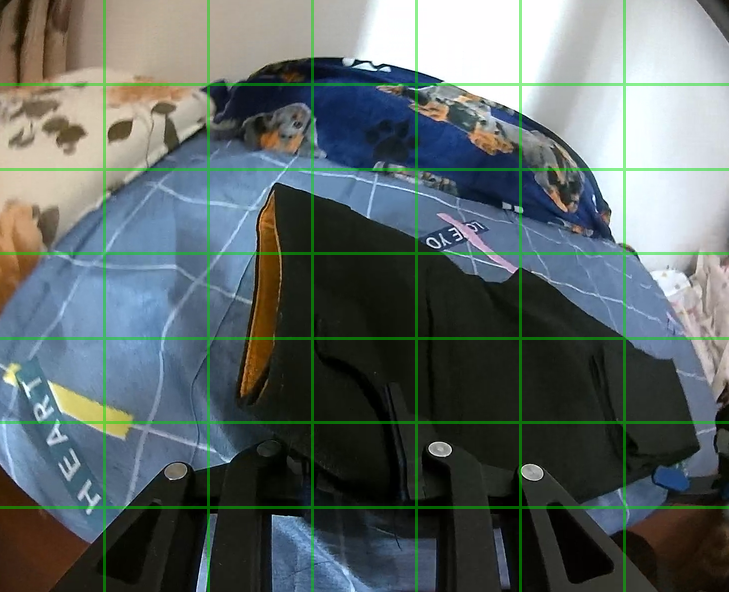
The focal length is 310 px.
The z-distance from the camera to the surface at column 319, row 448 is 74mm.
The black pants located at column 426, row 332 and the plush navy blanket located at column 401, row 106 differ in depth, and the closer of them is the black pants.
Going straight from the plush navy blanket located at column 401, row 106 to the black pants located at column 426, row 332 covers 395mm.
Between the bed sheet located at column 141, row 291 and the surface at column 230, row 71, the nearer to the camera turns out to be the bed sheet located at column 141, row 291.
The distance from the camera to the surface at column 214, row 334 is 189mm.
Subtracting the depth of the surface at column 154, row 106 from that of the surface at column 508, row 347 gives -117mm.
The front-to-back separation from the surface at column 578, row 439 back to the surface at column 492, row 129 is 255mm.
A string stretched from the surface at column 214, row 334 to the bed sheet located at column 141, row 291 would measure 75mm.
